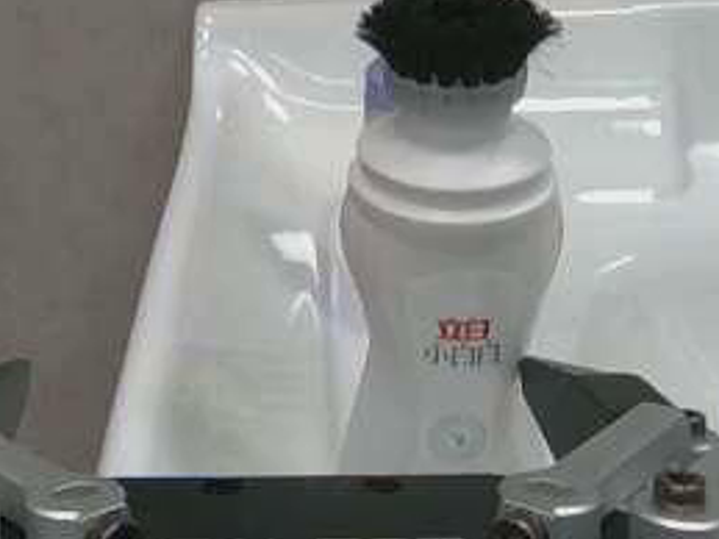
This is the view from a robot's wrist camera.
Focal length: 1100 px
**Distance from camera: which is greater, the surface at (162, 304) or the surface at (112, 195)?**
My answer is the surface at (112, 195).

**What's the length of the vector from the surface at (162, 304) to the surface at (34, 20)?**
Close to 0.240 meters.

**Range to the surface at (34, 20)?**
0.501 meters, roughly.

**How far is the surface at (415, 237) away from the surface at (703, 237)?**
roughly 0.270 meters

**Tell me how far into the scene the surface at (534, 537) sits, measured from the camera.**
Its depth is about 0.134 meters.

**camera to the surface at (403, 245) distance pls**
0.221 meters.

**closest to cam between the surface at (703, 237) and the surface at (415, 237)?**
The surface at (415, 237) is closer.

